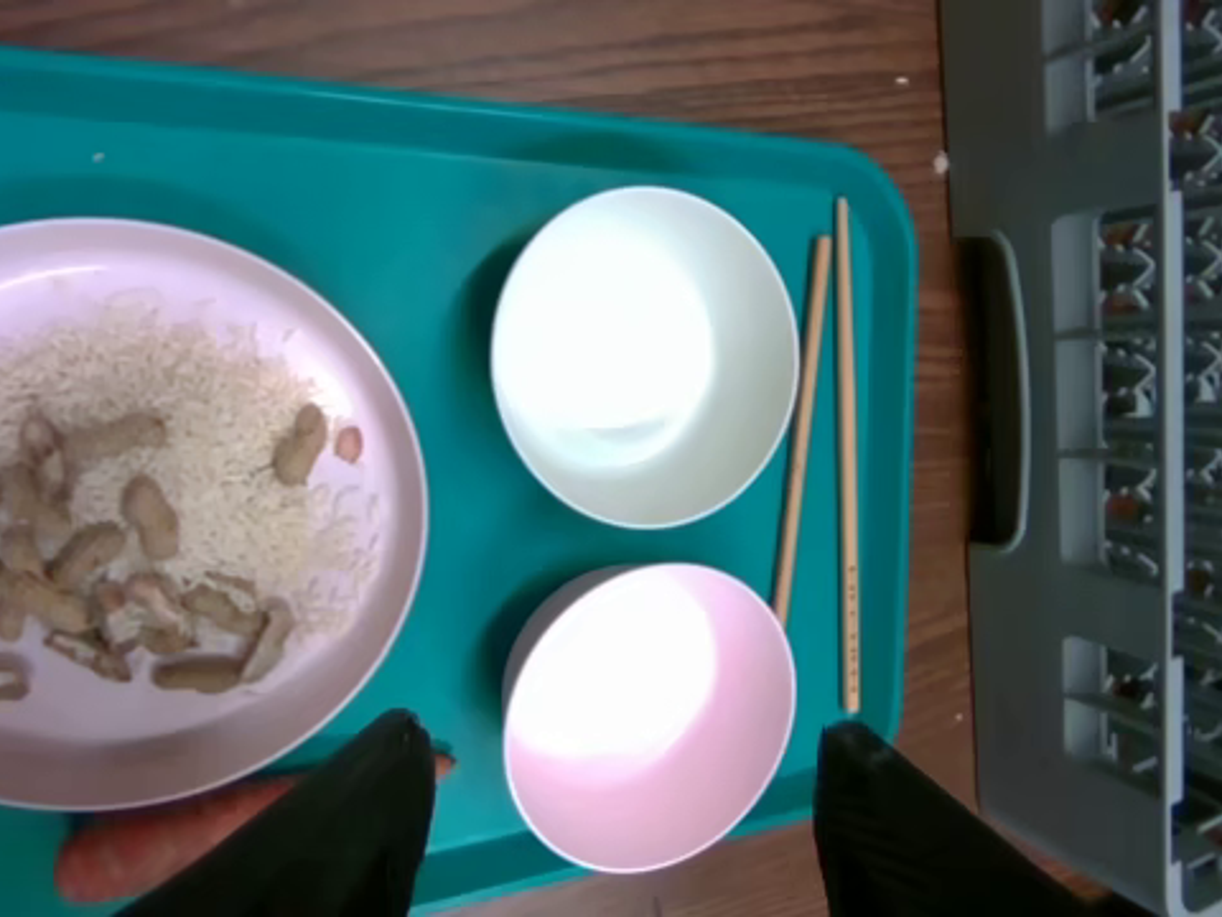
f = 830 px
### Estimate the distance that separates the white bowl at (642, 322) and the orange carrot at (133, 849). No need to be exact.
About 26 cm.

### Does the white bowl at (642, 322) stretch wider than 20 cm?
no

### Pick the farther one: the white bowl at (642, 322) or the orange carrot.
The white bowl lies farther out.

